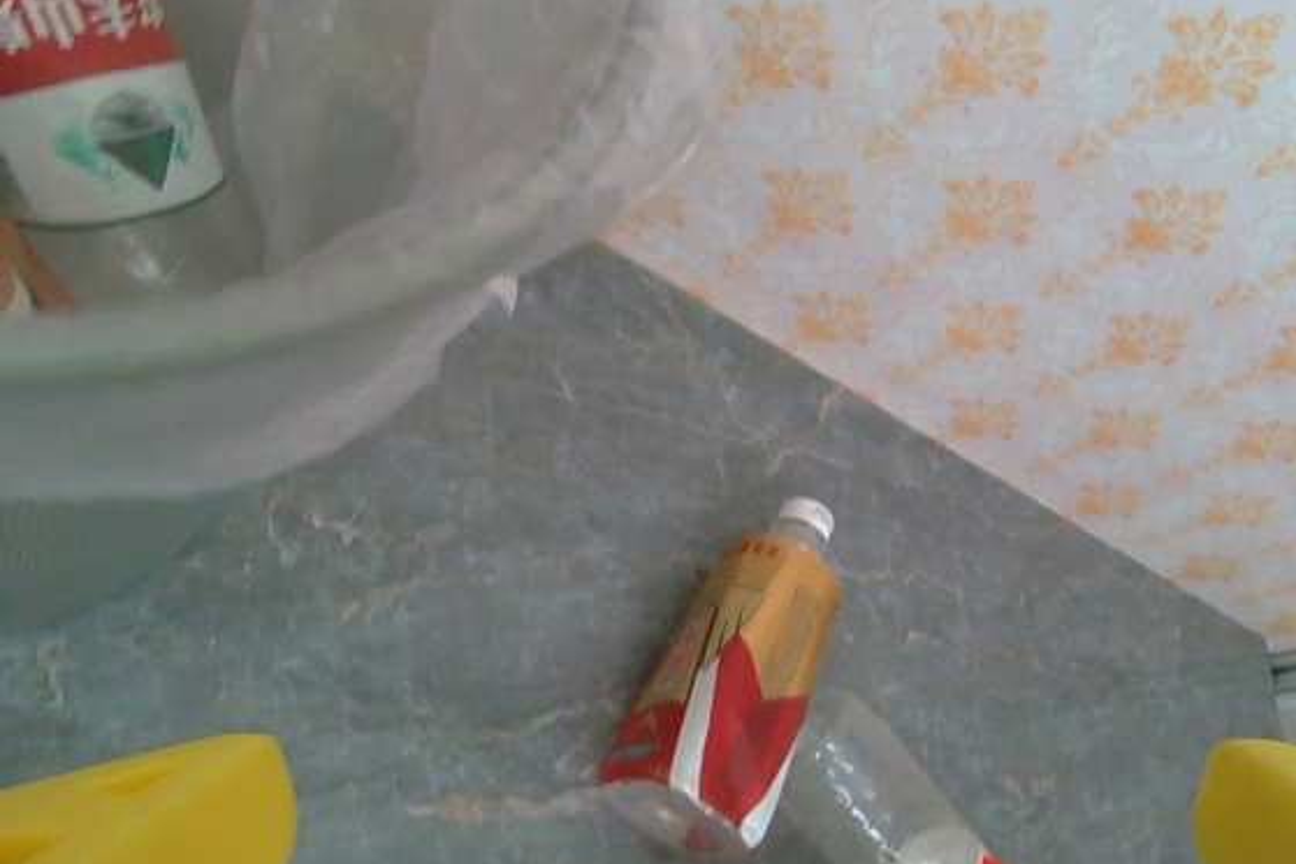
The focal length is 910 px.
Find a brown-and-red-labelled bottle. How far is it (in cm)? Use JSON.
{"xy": [703, 747], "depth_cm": 37.3}
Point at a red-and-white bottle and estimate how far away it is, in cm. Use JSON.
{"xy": [121, 195], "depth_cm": 26.6}
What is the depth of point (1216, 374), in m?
0.56
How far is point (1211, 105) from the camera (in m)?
0.41
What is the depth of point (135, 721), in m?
0.32
